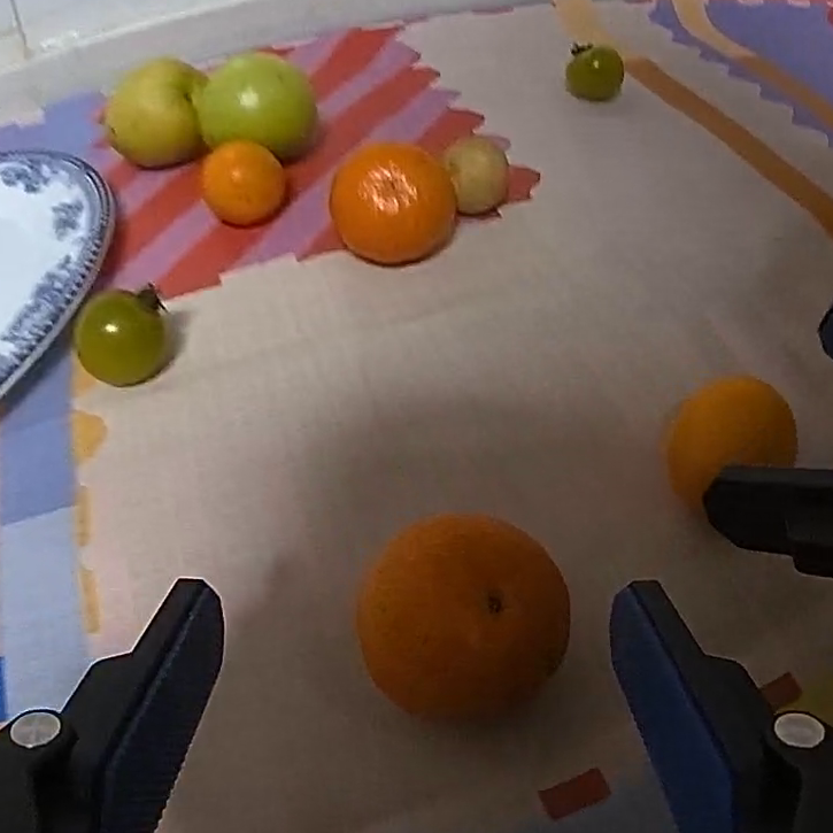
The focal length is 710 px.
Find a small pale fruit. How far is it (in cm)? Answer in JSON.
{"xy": [478, 160], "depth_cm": 23.4}
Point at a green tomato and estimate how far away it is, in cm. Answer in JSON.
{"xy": [121, 331], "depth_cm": 19.1}
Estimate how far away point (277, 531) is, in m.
0.17
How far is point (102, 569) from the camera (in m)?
0.17
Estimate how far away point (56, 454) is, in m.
0.19
